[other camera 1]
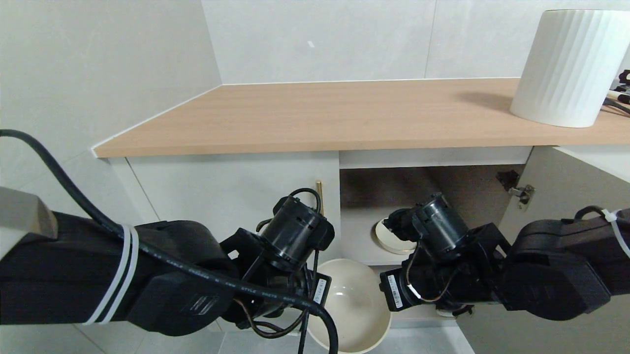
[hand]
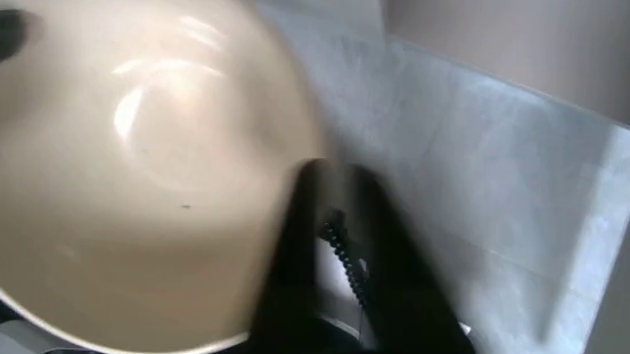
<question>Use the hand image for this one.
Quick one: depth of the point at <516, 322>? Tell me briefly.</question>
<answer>The point at <516, 322> appears at a camera distance of 66.6 cm.</answer>
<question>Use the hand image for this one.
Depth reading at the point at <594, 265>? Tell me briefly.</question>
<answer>From the lens, the point at <594, 265> is about 61.9 cm away.</answer>
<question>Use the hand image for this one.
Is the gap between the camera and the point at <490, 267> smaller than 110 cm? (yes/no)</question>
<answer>yes</answer>
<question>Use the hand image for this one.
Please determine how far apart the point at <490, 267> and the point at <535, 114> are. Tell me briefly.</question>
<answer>Taking depth into account, the point at <490, 267> and the point at <535, 114> are 27.5 cm apart.</answer>
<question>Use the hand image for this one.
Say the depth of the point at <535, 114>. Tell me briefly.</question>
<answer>The estimated depth of the point at <535, 114> from the camera is 61.1 cm.</answer>
